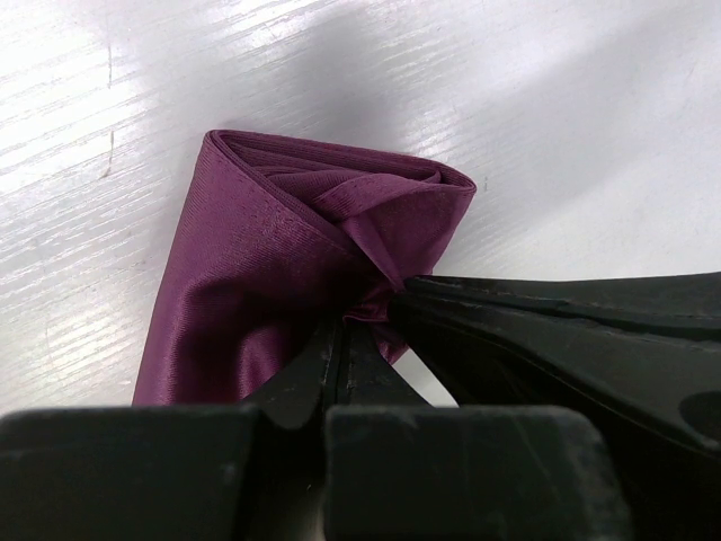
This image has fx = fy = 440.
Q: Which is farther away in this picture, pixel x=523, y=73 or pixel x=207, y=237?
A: Pixel x=523, y=73
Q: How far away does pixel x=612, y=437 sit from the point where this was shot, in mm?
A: 65 mm
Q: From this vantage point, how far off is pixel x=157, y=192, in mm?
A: 119 mm
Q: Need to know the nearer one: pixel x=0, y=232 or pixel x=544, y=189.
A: Pixel x=0, y=232
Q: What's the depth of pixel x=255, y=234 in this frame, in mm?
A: 108 mm
